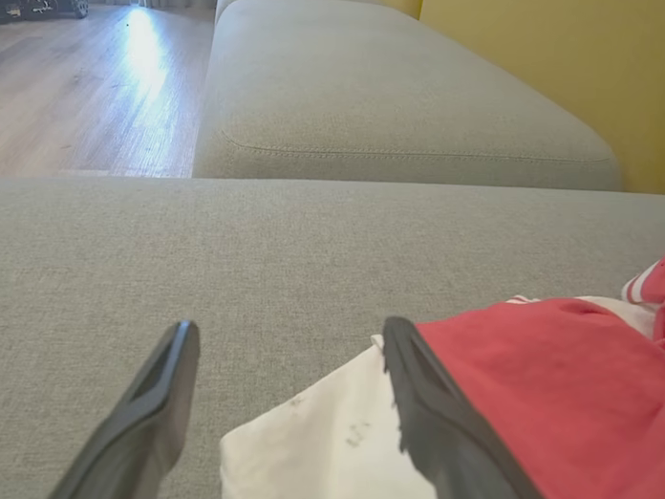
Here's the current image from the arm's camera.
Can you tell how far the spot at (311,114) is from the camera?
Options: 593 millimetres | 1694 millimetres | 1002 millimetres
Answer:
593 millimetres
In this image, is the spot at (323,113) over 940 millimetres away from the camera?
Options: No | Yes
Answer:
No
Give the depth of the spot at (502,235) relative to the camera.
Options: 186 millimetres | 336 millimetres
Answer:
336 millimetres
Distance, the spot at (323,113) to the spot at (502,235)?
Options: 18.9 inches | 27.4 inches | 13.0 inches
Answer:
13.0 inches
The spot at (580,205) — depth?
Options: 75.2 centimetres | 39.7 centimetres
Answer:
39.7 centimetres
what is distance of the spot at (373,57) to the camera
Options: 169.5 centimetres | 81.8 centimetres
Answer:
81.8 centimetres
